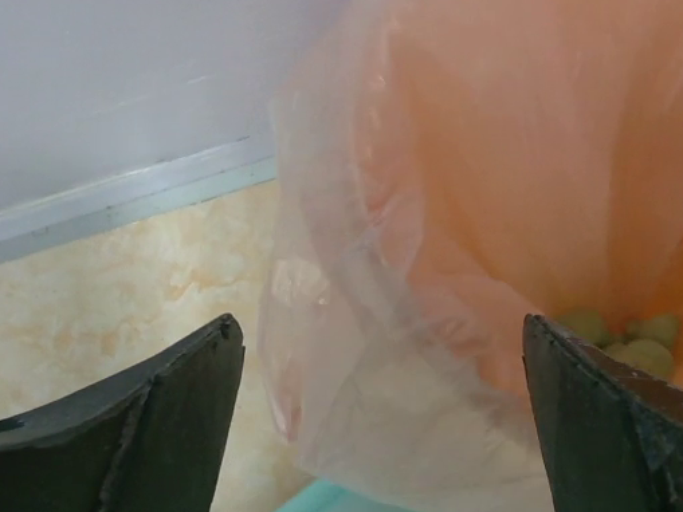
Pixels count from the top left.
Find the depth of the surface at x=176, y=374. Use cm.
Approx. 10.5 cm
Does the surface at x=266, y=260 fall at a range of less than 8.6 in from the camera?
No
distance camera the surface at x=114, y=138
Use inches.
Approx. 15.5 in
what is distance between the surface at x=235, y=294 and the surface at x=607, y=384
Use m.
Approx. 0.348 m
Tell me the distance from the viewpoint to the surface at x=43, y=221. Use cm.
Approx. 44.4 cm
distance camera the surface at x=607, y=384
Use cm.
Approx. 9.2 cm
